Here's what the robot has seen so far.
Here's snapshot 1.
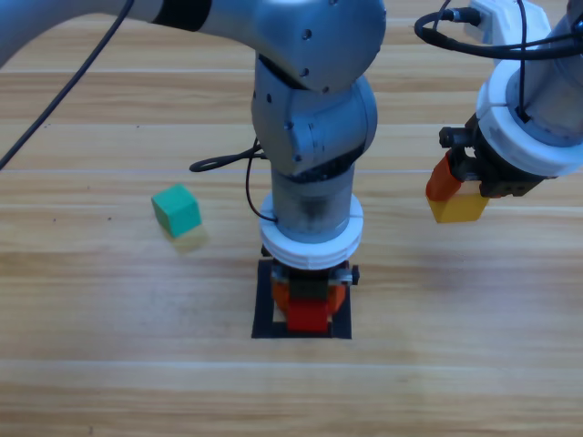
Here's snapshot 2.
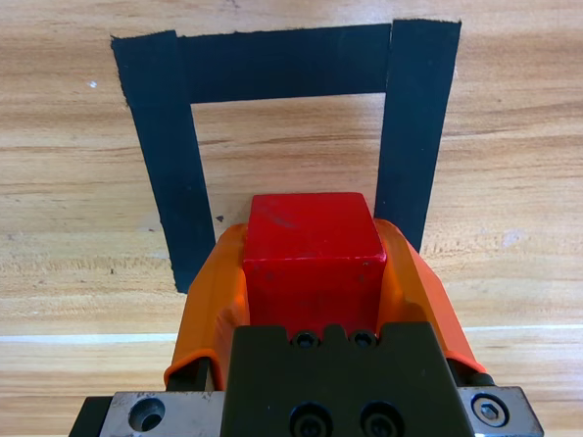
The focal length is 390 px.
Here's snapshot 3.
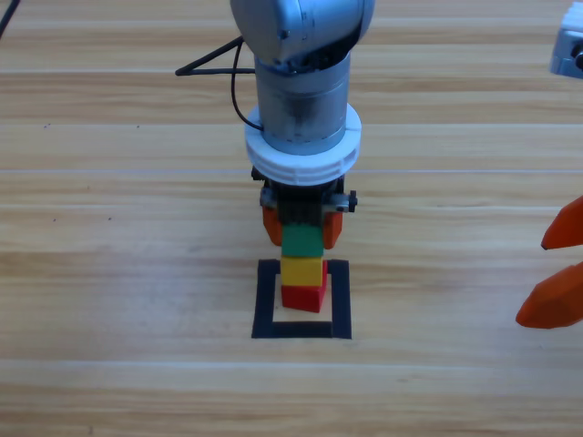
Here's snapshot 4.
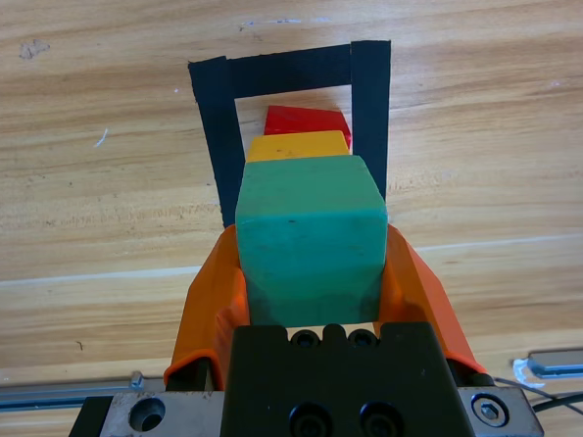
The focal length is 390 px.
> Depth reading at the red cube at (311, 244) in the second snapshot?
117 mm
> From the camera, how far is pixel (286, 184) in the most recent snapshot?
118 mm
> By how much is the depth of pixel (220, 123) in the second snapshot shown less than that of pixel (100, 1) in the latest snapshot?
52 mm
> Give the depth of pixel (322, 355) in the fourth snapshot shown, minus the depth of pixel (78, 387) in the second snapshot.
-134 mm
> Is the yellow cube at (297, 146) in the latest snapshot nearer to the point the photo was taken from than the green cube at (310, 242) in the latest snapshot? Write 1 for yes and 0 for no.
0
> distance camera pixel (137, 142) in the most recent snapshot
216 mm
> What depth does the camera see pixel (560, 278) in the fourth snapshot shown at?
272 mm
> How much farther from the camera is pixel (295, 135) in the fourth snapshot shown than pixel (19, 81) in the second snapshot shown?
50 mm
